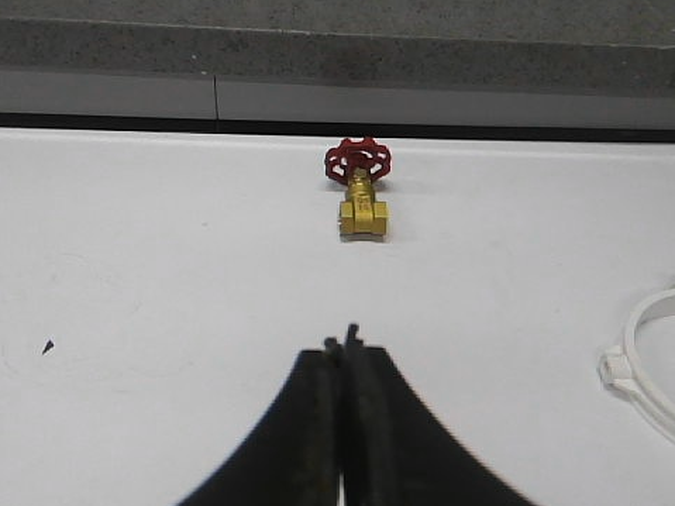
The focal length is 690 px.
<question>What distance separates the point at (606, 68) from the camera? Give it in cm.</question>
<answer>56.4 cm.</answer>
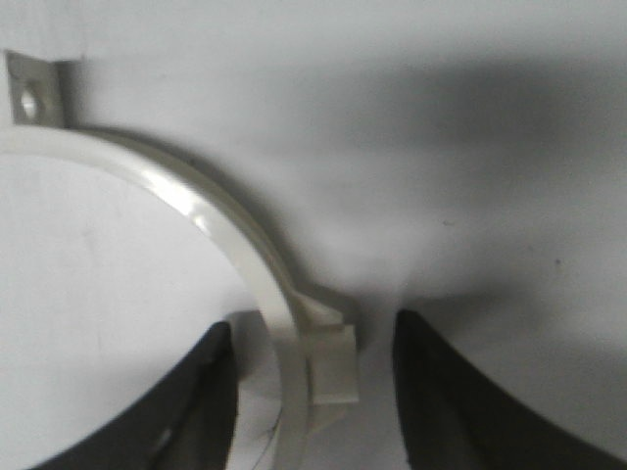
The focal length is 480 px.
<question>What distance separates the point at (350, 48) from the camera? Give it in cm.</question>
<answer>11.9 cm.</answer>
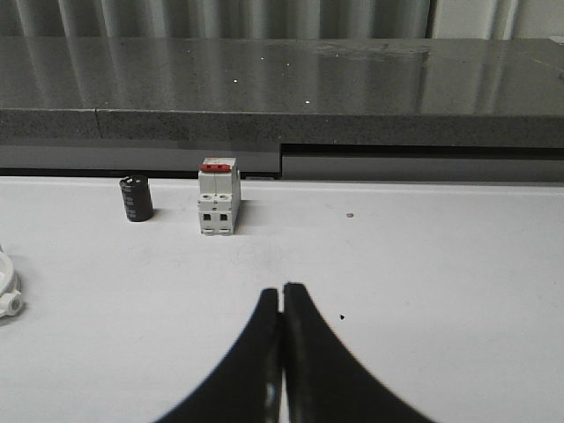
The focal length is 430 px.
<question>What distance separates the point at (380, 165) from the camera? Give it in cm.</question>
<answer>57.9 cm.</answer>
